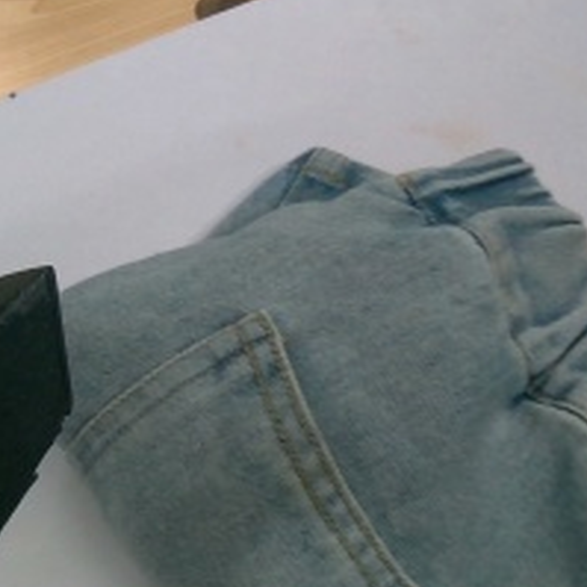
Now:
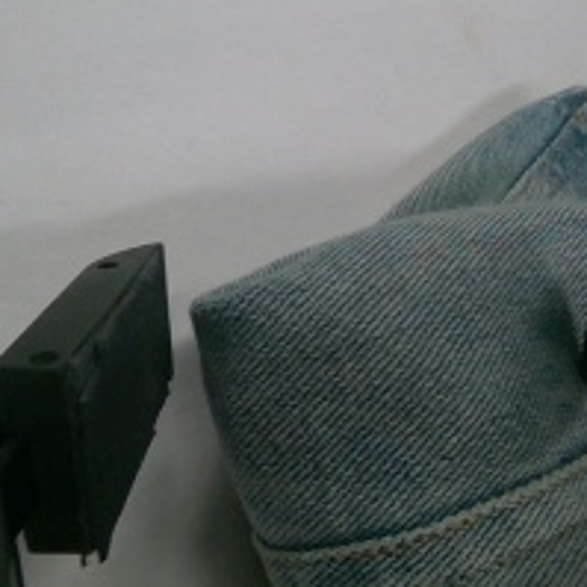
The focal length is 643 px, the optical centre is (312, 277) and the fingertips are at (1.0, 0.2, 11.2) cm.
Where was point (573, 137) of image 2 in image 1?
[304, 182]
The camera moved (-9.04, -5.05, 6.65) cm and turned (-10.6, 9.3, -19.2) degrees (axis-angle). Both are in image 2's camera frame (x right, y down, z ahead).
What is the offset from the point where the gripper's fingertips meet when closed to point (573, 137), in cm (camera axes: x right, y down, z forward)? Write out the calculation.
Same point in image 1: (304, 182)
Lens distortion: small
With the camera's turn undone = (304, 182) rotated by (10.6, -9.3, 19.2) degrees = (252, 41)
Shift in x = 252 - 573 = -321 px
Pixels from centre = 252 - 312 = -60 px
Depth = (focal length · move right - pixels from centre · move ahead) / shift = (643 · (-9.04) - (-60) · 6.65) / (-321) = (-5812.72 - (-399)) / (-321) = -5413.72 / (-321) = 16.9 cm
Right of the camera = (x - centre x) · depth / focal length = (573 - 312) · 16.9 / 643 = 6.9 cm
Down from the camera = (y - centre y) · depth / focal length = (137 - 277) · 16.9 / 643 = -3.7 cm
Offset = (right, down, depth) - fingertips = (6.9, -3.7, 16.9) - (1.0, 0.2, 11.2) = (5.9, -3.9, 5.7) cm
Between the fingers? no
